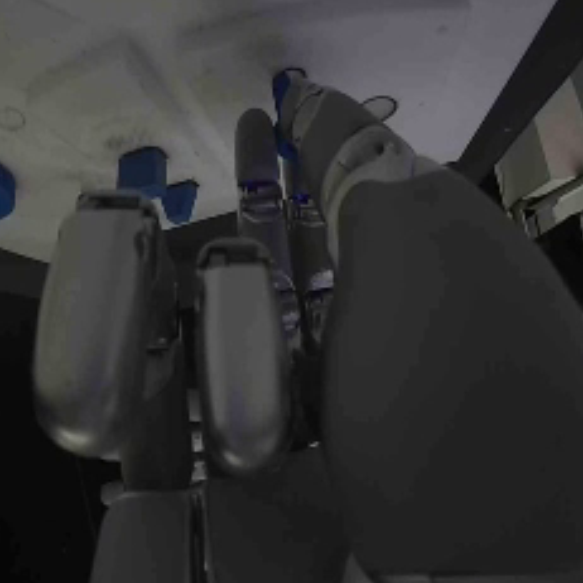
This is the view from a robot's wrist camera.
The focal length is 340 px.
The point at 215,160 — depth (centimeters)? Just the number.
18.3
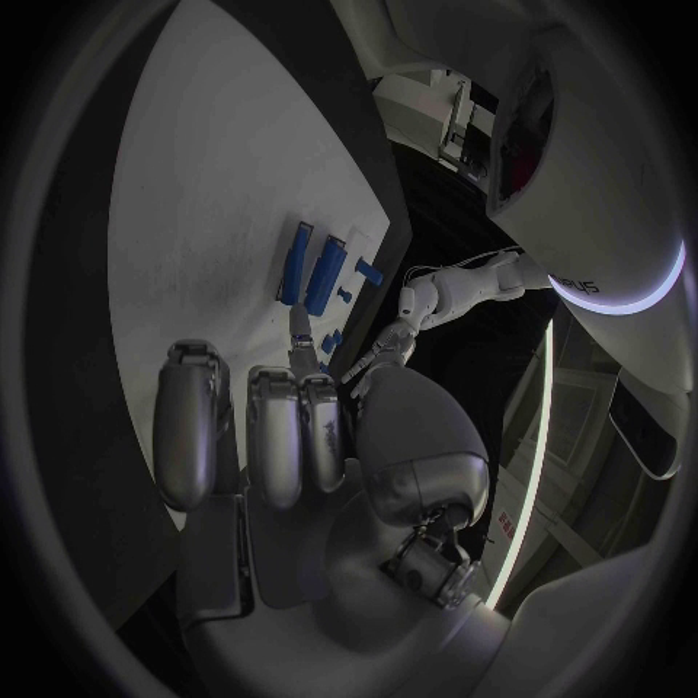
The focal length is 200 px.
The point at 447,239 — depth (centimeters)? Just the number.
115.2
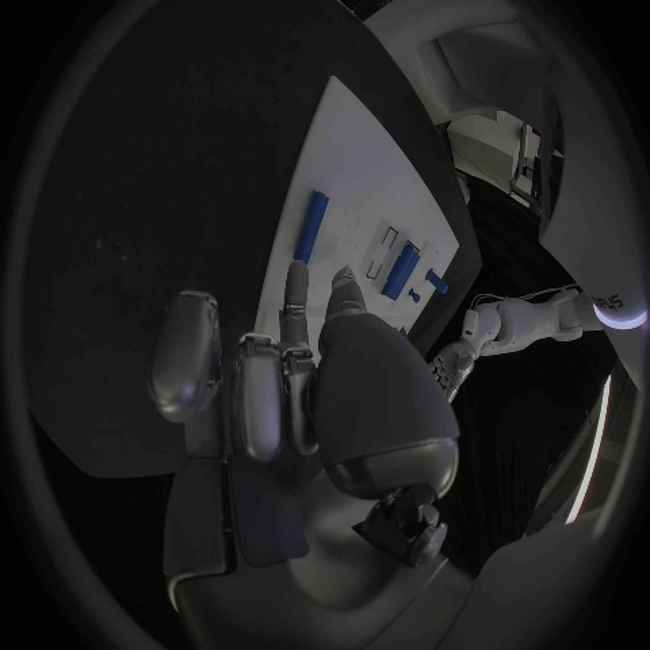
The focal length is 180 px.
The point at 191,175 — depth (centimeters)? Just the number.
9.1
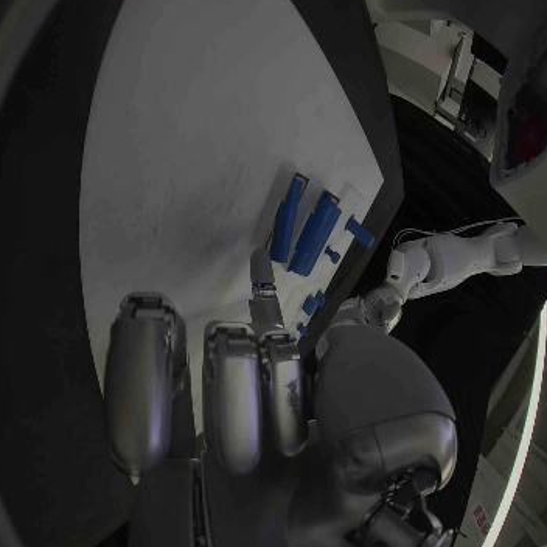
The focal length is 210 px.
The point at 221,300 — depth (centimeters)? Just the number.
17.7
